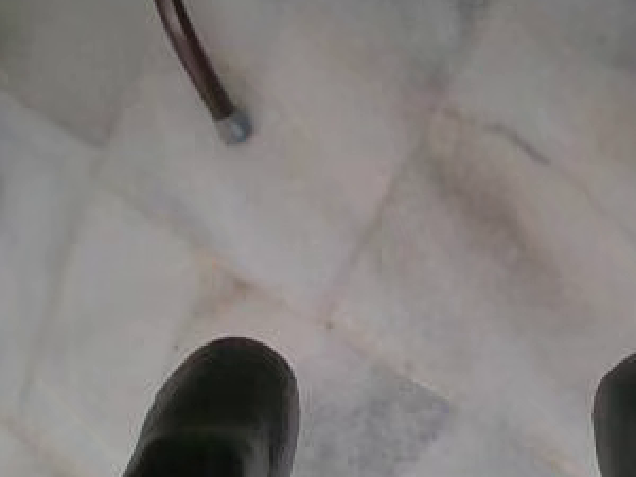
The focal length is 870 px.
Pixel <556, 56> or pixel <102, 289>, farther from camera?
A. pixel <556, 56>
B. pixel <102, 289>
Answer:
B
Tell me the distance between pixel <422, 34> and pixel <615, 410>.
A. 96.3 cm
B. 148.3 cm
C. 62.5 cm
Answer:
C
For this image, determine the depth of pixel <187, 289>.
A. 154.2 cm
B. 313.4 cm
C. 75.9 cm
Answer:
C
